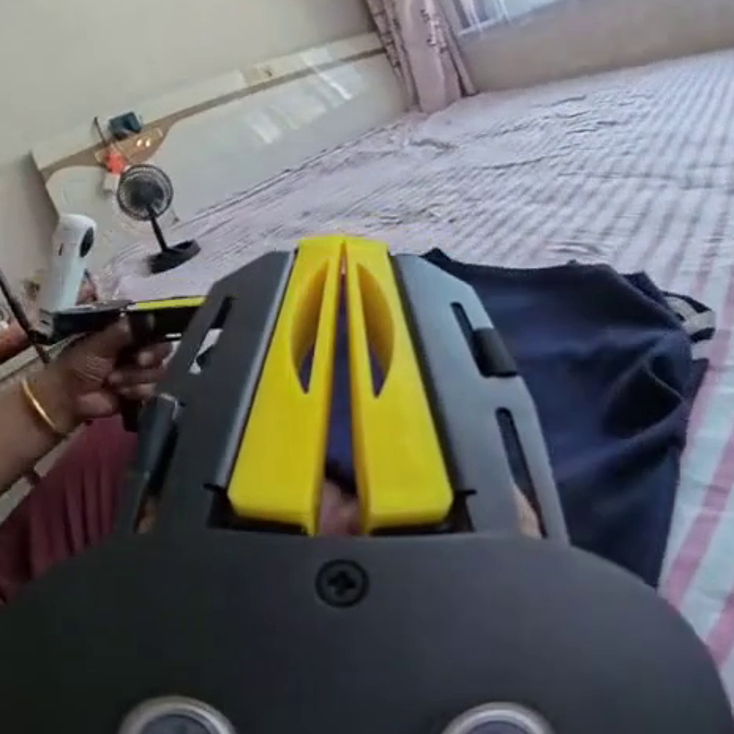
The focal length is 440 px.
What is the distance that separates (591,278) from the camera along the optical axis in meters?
0.43

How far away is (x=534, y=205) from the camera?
734 mm

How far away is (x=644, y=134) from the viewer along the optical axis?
788 mm

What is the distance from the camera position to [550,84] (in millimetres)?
1824

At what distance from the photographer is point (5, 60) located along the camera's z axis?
1.21 meters

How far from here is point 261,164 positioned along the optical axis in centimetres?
200.4

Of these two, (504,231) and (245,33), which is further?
(245,33)

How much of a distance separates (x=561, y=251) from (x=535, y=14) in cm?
210.6

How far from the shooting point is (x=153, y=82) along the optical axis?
5.427 feet

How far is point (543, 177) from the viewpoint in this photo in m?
0.84

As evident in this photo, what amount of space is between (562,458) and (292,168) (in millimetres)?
2158

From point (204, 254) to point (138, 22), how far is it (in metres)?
1.39

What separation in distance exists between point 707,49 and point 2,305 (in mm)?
3393

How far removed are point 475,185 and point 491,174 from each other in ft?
0.20

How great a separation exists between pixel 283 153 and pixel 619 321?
2093 millimetres

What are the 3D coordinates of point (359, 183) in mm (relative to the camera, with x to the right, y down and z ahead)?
(-24, -622, 1422)

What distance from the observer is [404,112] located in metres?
2.46

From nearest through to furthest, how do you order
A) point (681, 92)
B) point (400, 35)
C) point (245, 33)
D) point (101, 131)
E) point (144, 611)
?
point (144, 611)
point (681, 92)
point (101, 131)
point (245, 33)
point (400, 35)

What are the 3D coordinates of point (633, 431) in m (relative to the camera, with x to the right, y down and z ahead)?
(0.185, 0.055, 0.284)

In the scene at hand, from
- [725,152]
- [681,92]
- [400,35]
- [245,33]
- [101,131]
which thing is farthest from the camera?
[400,35]

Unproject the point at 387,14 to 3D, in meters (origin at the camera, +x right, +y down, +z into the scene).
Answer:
(0.154, -2.105, 2.103)

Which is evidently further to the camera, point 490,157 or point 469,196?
point 490,157

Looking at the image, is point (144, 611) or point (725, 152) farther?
point (725, 152)
